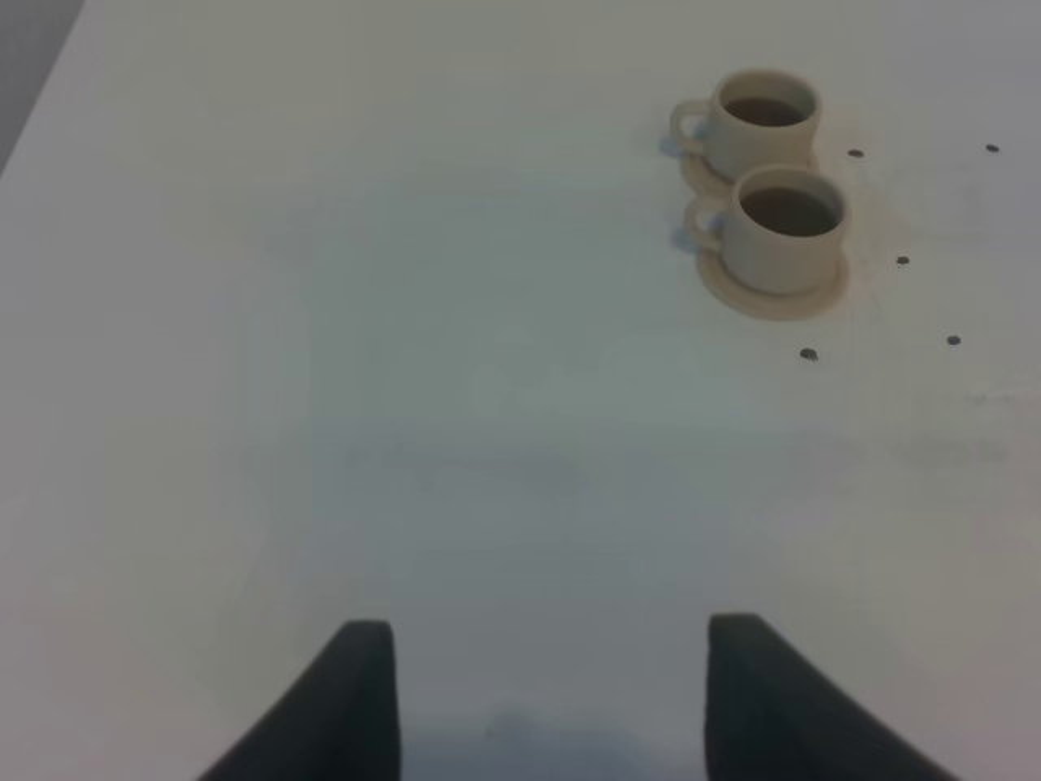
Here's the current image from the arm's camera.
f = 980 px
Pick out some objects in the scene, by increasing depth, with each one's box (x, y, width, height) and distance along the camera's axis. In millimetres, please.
1. beige coffee cup: [685, 166, 166, 143]; 399 mm
2. beige saucer: [698, 251, 151, 70]; 408 mm
3. beige coffee cup: [670, 70, 151, 112]; 434 mm
4. beige saucer: [682, 153, 136, 44]; 439 mm

